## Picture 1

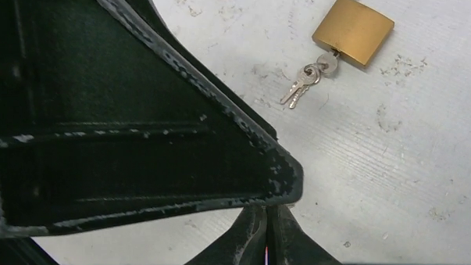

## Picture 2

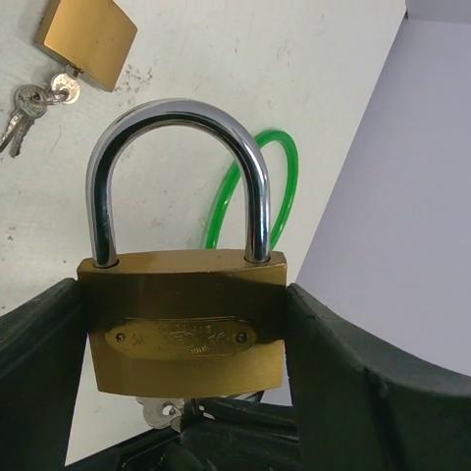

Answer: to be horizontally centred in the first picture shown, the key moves left.
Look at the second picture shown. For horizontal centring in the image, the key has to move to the right.
